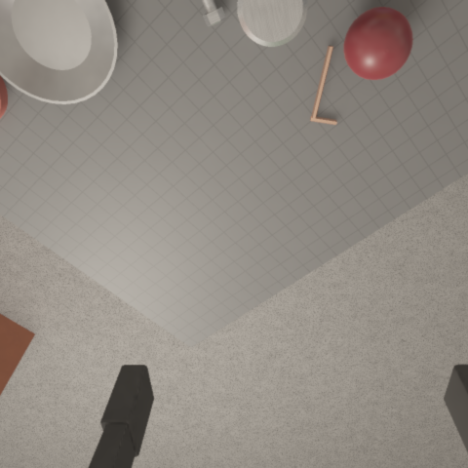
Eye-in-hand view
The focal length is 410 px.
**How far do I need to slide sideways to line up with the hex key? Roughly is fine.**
54 mm to the right

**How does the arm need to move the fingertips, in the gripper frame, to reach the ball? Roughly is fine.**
95 mm to the right; 79 mm up; 324 mm forward

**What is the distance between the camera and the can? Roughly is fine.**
308 mm

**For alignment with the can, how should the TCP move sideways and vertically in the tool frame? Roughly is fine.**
6 mm to the left; 101 mm up

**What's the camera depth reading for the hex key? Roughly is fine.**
462 mm

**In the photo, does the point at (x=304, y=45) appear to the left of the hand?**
no

